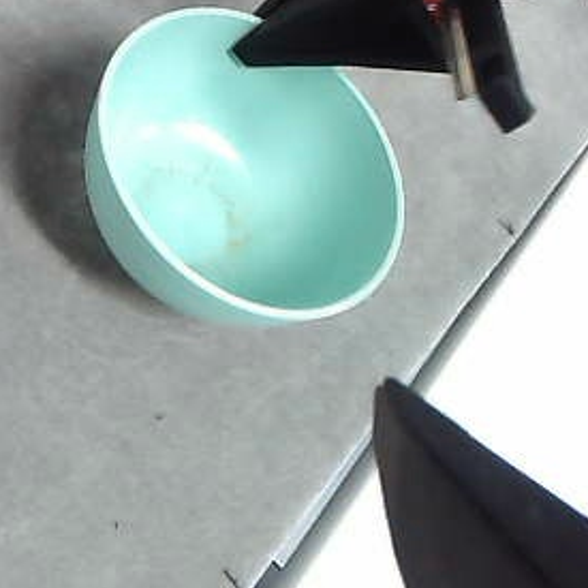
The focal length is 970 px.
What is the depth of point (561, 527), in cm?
8.5
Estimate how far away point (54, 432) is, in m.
0.34
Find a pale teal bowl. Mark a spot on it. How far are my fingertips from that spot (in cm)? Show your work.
Where the fingertips would meet: at (173, 412), depth ≈ 12.3 cm
Pale teal bowl: at (242, 182), depth ≈ 39.9 cm
Forward = object depth - fingertip depth = 39.9 - 12.3 = 27.6 cm
Right of the fingertips ≈ 3.0 cm
Down from the fingertips ≈ -2.8 cm
Distance = √(forward² + right² + down²) = √(27.6² + 3.0² + (-2.8)²) = 27.9 cm
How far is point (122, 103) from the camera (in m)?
0.38
